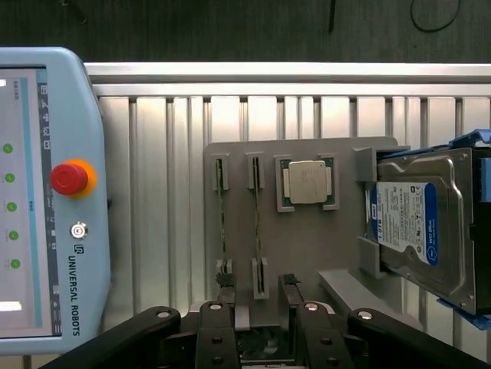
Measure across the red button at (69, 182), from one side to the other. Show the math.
Real size ≈ 2.7 cm
Opposite edges: (69, 164), (69, 194)
Size in the image = 194 - 164 = 30 px
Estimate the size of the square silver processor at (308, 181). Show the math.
Real size ≈ 4.8 cm
Opposite edges: (284, 183), (331, 181)
Size in the image = √((331 - 284)² + (183 - 181)²) = 47 px
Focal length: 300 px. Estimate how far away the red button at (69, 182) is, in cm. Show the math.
Distance from the camera = focal length · real size / size in the image = 300 · 2.7 / 30 = 27.0 cm
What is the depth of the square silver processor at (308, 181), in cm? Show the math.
Distance from the camera = focal length · real size / size in the image = 300 · 4.8 / 47 = 30.6 cm
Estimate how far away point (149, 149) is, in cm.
32.5
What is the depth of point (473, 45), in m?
1.210
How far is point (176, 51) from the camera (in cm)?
114.9
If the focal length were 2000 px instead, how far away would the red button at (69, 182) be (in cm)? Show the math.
Distance from the camera = focal length · real size / size in the image = 2000 · 2.7 / 30 = 180.0 cm
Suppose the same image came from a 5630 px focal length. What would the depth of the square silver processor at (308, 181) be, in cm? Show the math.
Distance from the camera = focal length · real size / size in the image = 5630 · 4.8 / 47 = 575.0 cm
